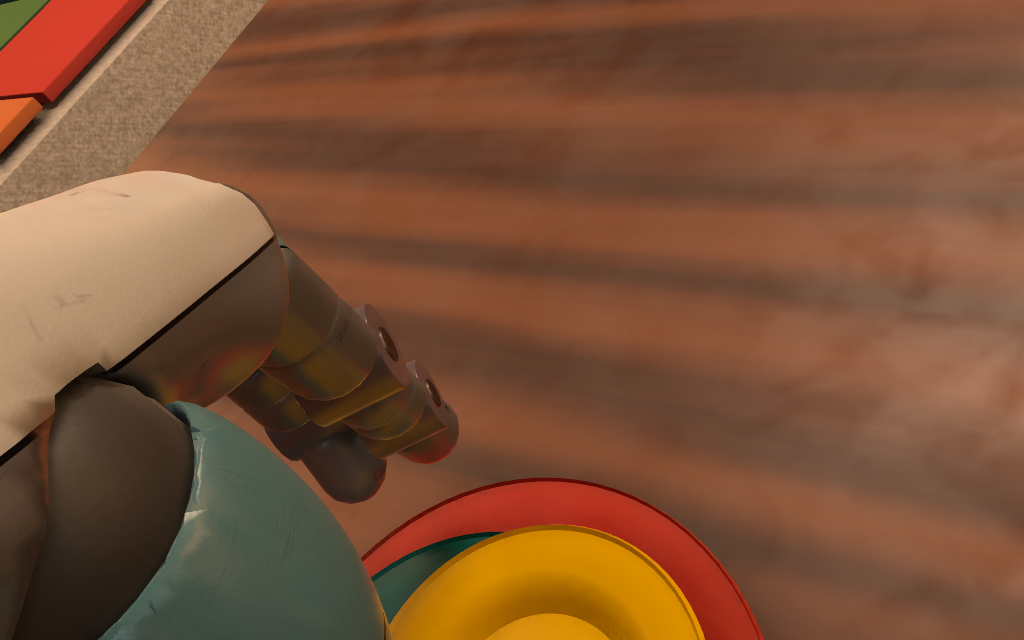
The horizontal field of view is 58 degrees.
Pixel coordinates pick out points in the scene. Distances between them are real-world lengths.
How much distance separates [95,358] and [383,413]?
12.0 cm

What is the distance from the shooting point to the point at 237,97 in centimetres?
58.3

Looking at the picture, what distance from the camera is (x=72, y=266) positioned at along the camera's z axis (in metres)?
0.10

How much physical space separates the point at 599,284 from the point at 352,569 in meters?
0.24

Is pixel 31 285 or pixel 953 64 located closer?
pixel 31 285

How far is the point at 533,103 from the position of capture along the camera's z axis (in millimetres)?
430

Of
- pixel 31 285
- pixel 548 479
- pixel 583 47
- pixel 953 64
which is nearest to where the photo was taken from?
pixel 31 285

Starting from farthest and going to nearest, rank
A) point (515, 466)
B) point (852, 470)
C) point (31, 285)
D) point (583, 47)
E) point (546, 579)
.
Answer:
point (583, 47) → point (515, 466) → point (852, 470) → point (546, 579) → point (31, 285)

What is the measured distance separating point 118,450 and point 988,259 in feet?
0.85

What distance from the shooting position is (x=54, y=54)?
1.21m

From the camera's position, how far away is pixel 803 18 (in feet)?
1.25

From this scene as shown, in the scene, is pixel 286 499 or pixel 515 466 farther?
pixel 515 466

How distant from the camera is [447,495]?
0.31 meters

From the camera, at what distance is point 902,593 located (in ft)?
0.74

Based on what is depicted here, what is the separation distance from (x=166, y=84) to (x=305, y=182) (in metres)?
0.87

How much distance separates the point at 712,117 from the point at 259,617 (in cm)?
31.4

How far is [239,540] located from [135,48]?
125.0cm

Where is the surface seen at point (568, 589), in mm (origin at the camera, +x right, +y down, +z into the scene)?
(14, 64, 219)

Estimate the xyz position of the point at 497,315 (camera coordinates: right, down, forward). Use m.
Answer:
(-0.006, -0.002, 0.352)

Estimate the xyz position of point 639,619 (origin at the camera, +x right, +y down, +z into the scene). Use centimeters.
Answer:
(2.8, 6.7, 20.4)

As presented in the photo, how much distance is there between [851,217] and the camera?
12.02 inches

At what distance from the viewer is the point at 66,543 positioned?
0.08 metres

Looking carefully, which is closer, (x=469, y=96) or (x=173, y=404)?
(x=173, y=404)
